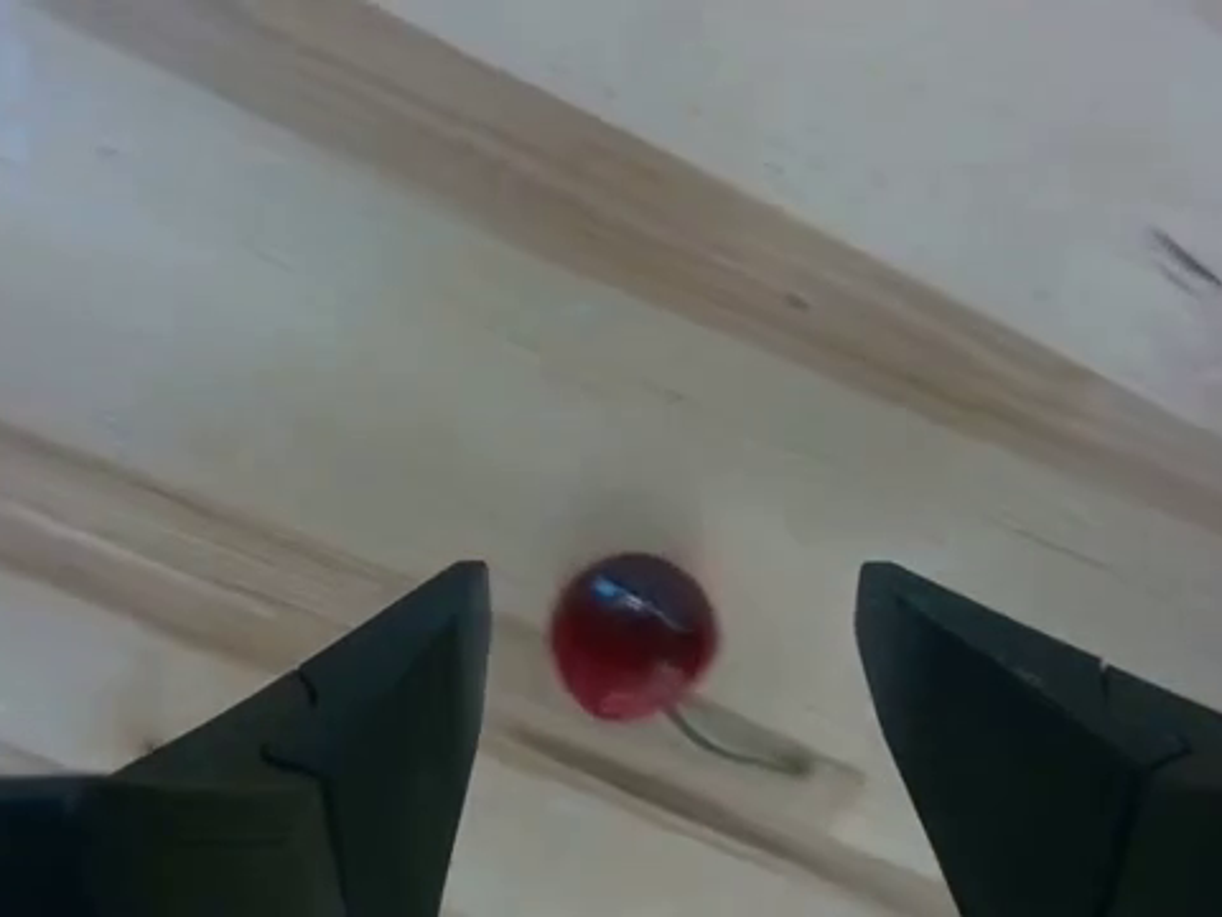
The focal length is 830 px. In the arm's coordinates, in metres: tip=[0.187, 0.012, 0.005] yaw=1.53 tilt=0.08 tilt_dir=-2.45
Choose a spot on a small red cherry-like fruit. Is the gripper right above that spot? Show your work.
Small red cherry-like fruit: at (632, 635)
Going straight down, the gripper lands at: (695, 570)
Gap right in the picture ≈ -0.009 m
Gap up in the picture ≈ -0.006 m
Picture right, in the arm's axes = (cos(yaw), sin(yaw)) = (cos(1.53), sin(1.53)) = (0.041, 0.999)
Picture up, in the arm's axes = (-sin(yaw), cos(yaw)) = (-0.999, 0.041)
Move = gap right * picture right + gap up * picture up = -0.009 * (0.041, 0.999) + (-0.006) * (-0.999, 0.041) = (0.006, -0.009) m
New position = tip + move = (0.187, 0.012) + (0.006, -0.009) = (0.193, 0.003) m
Length of the move = sqrt(0.006^2 + (-0.009)^2) = 0.011 m
Lined up (within 0.02 m)? 0.011 < 0.02, so yes
